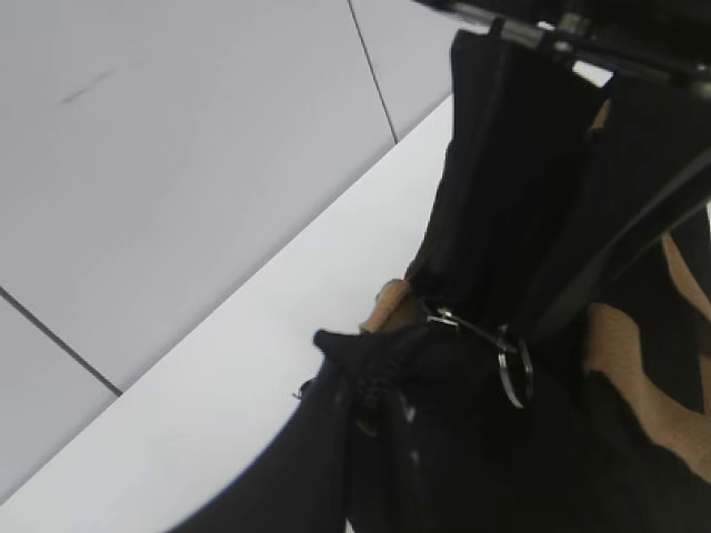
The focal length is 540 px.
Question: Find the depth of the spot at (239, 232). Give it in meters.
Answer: 0.542

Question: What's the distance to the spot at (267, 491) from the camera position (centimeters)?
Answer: 7.0

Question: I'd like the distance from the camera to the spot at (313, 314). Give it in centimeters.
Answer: 48.4

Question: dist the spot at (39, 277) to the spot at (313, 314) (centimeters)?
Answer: 22.2

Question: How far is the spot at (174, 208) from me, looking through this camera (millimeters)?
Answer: 485

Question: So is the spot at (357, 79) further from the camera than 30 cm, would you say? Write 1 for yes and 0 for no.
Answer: 1

